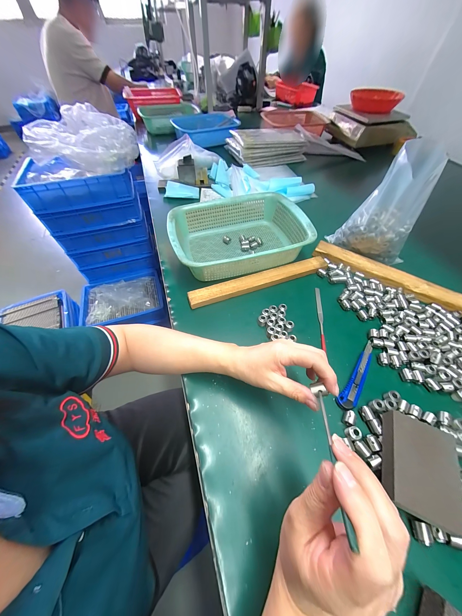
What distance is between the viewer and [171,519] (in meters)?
0.341

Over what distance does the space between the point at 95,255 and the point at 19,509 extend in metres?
1.104

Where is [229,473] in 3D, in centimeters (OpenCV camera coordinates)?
(-0.2, 20.7, 26.4)

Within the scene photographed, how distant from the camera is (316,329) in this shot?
388mm

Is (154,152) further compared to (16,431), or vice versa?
(154,152)

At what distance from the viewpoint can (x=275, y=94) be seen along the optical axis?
4.302 feet

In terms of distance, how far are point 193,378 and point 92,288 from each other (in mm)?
1048

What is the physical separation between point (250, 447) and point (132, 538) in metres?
0.148

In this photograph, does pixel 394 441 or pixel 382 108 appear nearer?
pixel 394 441

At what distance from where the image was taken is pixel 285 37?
119.2 centimetres

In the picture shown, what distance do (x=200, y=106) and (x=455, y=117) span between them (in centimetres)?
155.1

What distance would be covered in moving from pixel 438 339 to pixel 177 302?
463mm

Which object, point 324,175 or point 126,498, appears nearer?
point 126,498

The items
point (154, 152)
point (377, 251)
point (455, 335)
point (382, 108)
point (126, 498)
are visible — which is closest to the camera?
point (126, 498)

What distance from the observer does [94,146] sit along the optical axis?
29.81 inches

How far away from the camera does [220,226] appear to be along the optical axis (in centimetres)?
54.7

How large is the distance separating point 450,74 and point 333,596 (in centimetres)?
206.9

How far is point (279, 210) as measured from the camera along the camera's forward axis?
0.524 m

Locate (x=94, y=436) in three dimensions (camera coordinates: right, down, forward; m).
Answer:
(-0.148, 0.139, 0.229)

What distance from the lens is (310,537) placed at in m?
0.142

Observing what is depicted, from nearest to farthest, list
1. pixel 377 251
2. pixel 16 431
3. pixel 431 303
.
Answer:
pixel 16 431
pixel 431 303
pixel 377 251

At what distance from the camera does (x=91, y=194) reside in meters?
0.824

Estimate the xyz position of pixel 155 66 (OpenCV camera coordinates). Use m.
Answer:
(-0.579, -1.854, 1.622)
